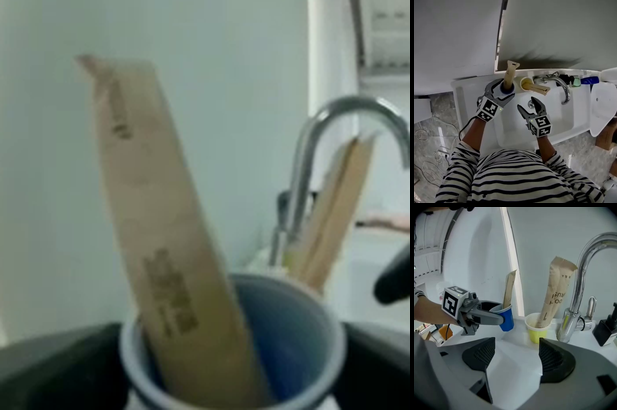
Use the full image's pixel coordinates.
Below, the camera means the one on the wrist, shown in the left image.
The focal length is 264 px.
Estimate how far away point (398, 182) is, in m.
3.920
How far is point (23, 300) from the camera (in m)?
0.222
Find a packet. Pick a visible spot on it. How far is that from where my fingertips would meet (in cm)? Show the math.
Where the fingertips would meet: at (246, 313), depth: about 11.0 cm
Packet: at (164, 247), depth: about 9.3 cm
Forward = object depth - fingertip depth = 9.3 - 11.0 = -1.7 cm
Right of the fingertips: about -3.1 cm
Down from the fingertips: about -3.3 cm
Straight-line distance = sqrt(forward^2 + right^2 + down^2) = sqrt((-1.7)^2 + (-3.1)^2 + (-3.3)^2) = 4.8 cm
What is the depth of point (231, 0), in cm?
61.2
